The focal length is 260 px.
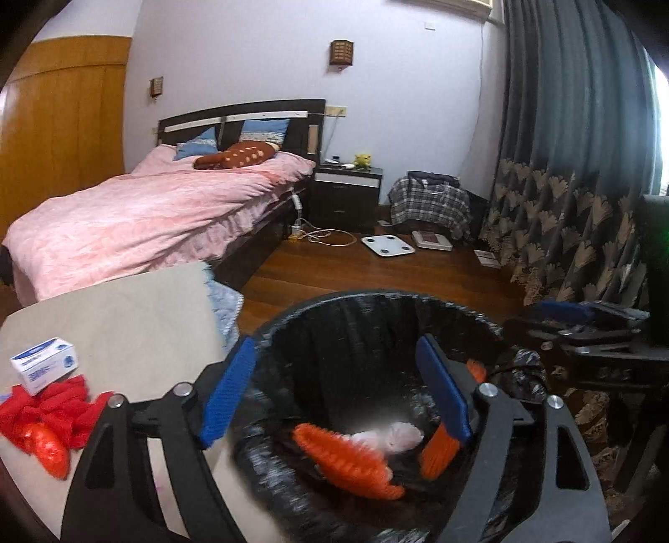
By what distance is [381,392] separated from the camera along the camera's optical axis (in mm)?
351

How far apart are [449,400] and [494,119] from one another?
2.383 m

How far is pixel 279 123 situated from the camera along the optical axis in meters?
1.821

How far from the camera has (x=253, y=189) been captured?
1158 mm

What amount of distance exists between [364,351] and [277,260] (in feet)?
3.949

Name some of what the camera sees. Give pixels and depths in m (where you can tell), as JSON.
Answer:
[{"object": "nightstand", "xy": [347, 192], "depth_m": 1.779}, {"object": "orange wrapper", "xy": [48, 451]}, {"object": "beige cloth", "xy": [126, 318], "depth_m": 0.279}, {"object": "white scale", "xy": [387, 247], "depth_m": 1.723}, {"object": "bin", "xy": [289, 318], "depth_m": 0.298}, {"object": "pink cover", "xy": [138, 217], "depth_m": 0.621}]

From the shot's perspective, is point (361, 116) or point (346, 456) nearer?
point (346, 456)

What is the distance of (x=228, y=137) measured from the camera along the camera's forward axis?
1952 mm

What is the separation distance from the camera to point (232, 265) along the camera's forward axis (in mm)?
1060

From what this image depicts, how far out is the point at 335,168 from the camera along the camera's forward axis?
1.738m

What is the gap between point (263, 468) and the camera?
5.24 inches

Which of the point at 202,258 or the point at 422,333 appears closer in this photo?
the point at 422,333

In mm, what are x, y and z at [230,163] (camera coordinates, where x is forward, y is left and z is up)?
(1367, 643, 676)

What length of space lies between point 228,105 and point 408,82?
1.627 meters

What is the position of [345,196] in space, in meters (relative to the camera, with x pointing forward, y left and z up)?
(1.797, -0.065, 0.556)

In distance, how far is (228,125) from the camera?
1.933m

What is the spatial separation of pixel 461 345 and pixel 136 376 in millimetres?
419

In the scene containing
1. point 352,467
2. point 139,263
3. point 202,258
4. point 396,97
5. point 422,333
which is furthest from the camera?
point 396,97
